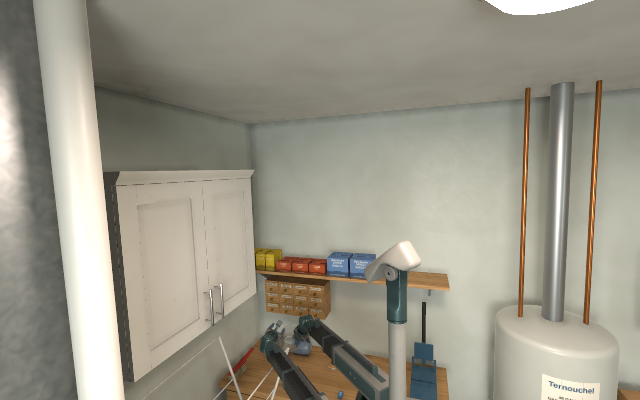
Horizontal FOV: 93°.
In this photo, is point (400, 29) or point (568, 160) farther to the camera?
point (568, 160)

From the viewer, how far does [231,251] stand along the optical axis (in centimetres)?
156.8

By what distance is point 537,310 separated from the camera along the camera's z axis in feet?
5.363

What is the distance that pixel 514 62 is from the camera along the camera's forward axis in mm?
1112

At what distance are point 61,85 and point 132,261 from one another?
2.120 feet

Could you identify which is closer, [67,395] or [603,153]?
[67,395]

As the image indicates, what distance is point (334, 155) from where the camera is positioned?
2118mm

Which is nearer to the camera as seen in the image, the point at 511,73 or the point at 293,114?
the point at 511,73

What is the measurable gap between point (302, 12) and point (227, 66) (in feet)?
1.466

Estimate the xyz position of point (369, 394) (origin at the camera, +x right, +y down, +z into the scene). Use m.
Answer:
(0.182, 0.715, 1.117)

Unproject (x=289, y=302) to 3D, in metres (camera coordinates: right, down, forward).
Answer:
(-0.219, 0.737, 2.188)

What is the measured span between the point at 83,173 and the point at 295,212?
5.571 feet

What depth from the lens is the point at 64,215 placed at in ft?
1.921

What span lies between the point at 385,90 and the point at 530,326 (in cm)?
136.0

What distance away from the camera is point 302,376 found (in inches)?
43.60

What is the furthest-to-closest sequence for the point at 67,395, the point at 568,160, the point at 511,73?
1. the point at 568,160
2. the point at 511,73
3. the point at 67,395

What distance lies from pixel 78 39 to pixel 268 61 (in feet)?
1.822

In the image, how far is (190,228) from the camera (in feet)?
4.247

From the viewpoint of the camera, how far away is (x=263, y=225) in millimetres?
2360

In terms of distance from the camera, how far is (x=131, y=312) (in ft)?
3.369

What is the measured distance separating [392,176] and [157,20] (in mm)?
1564

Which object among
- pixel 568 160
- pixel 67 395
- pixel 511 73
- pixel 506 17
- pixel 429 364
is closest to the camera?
pixel 67 395

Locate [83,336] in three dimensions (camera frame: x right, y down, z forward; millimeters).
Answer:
(-473, 273, 608)
